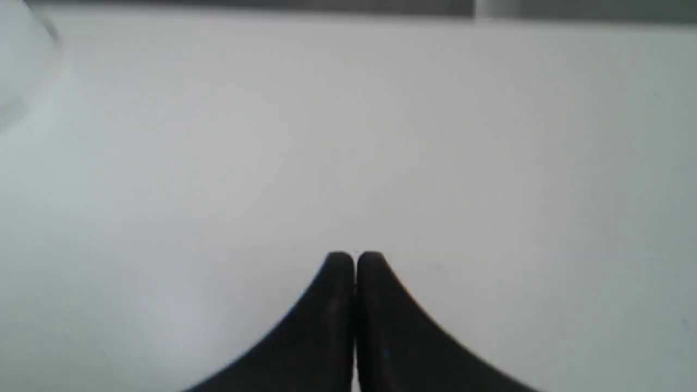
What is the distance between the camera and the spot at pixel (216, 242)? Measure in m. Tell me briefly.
The range from the camera to the spot at pixel (216, 242) is 0.254 metres.
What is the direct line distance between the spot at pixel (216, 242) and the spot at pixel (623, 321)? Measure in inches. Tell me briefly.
Between the spot at pixel (216, 242) and the spot at pixel (623, 321), the distance is 7.6 inches.
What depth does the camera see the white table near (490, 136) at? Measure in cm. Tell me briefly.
Along the camera's viewing axis, the white table near (490, 136) is 28.1 centimetres out.
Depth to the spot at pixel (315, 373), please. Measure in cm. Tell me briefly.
The spot at pixel (315, 373) is at a depth of 6.4 centimetres.
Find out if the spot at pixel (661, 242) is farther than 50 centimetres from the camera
no
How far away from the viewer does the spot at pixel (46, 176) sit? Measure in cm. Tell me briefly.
The range from the camera to the spot at pixel (46, 176) is 30.5 centimetres.
